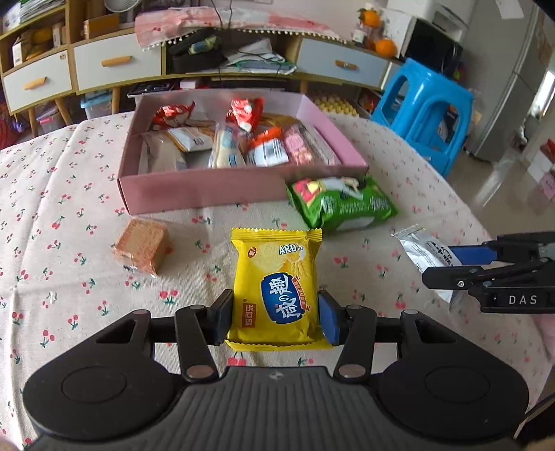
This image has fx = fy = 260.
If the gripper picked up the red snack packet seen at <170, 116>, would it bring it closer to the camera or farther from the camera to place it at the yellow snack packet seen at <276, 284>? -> Closer
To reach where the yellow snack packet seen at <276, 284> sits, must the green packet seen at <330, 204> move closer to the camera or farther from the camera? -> Closer
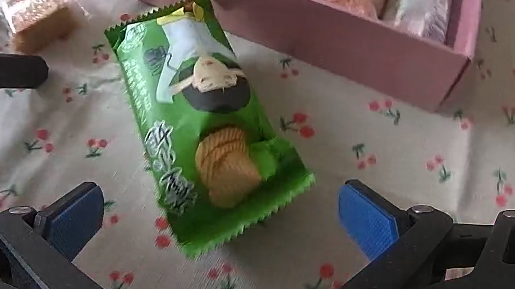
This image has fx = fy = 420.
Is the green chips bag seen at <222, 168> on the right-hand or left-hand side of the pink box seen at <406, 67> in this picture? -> Left
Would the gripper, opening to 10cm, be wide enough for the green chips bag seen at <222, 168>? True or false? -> True
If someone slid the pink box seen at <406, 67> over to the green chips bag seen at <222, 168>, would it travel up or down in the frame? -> Down
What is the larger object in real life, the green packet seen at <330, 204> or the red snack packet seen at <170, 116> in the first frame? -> The green packet
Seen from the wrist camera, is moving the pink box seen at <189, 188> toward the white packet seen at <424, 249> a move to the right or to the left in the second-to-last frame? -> Right
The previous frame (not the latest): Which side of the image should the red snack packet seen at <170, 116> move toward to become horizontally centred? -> Right
